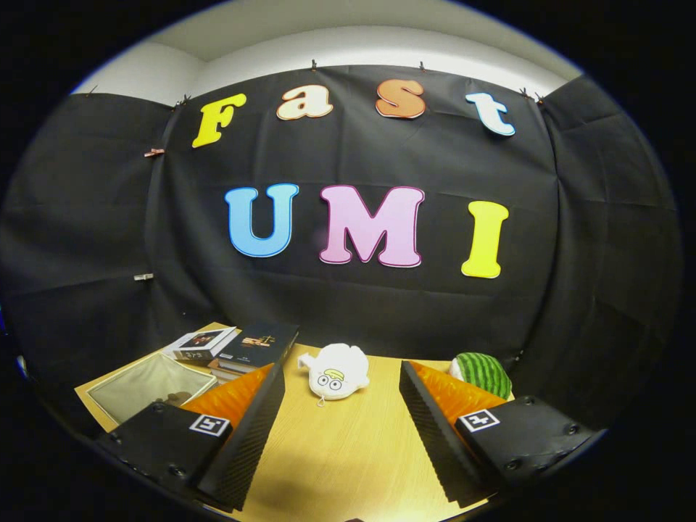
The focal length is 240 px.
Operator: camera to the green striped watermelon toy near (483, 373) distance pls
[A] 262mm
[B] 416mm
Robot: B
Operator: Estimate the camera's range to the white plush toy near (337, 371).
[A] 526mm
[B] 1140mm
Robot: A
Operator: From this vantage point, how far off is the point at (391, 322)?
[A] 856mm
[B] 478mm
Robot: A
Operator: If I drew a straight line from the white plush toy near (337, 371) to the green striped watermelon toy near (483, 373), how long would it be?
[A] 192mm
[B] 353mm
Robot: B
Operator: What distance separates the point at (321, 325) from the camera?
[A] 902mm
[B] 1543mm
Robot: A
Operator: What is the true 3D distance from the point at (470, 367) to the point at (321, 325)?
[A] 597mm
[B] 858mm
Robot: A
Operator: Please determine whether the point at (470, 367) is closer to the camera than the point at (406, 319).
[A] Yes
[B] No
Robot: A
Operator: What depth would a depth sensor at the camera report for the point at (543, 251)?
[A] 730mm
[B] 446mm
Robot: A
